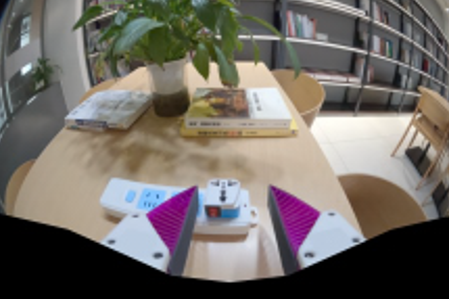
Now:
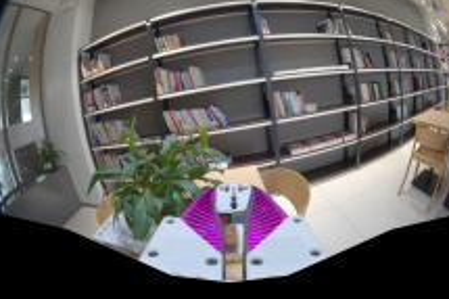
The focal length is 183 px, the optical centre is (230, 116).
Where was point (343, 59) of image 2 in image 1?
[361, 6]
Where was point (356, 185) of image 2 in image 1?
[352, 129]
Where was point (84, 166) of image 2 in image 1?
[78, 77]
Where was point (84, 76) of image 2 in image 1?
out of view
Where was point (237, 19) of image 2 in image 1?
out of view
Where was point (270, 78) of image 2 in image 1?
out of view
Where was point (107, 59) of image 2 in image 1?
out of view
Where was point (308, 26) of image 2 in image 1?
out of view
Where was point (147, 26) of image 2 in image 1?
out of view
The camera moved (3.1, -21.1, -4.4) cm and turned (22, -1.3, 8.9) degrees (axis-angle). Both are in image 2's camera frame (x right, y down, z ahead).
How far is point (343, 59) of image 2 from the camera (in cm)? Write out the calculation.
In image 1: (361, 6)
Lens distortion: too large to triangulate
Depth by eye ~ 183.2 cm
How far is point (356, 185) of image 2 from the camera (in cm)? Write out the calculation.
In image 1: (352, 129)
Lens distortion: too large to triangulate
Depth by eye ~ 151.7 cm
